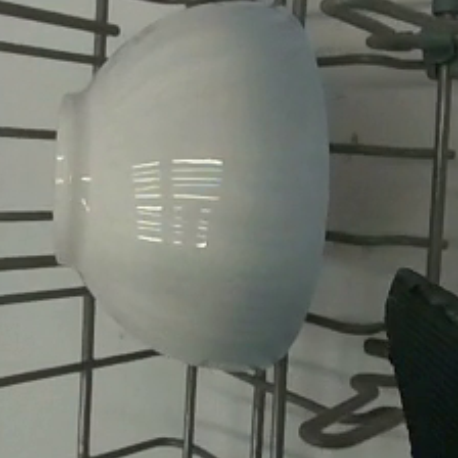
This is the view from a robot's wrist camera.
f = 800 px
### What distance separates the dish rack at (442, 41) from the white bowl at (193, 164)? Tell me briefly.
Best guess: 84 millimetres.

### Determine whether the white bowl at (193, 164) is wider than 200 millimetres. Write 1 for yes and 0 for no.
0

